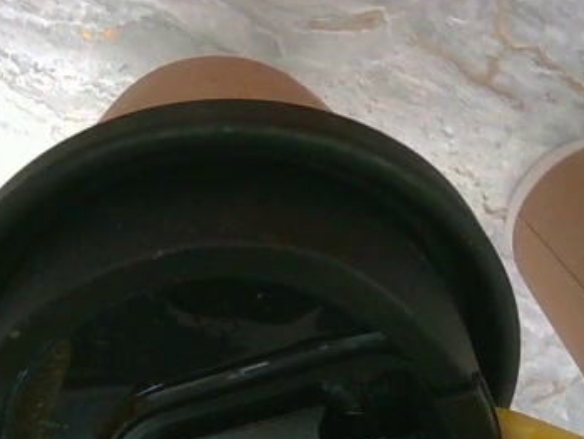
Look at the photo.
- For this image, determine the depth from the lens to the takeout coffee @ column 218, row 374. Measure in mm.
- 78 millimetres.
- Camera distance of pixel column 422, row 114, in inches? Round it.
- 9 inches.
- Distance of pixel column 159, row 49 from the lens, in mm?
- 209 millimetres.
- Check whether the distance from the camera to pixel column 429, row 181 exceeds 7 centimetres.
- Yep.
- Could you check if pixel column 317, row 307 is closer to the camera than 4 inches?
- Yep.
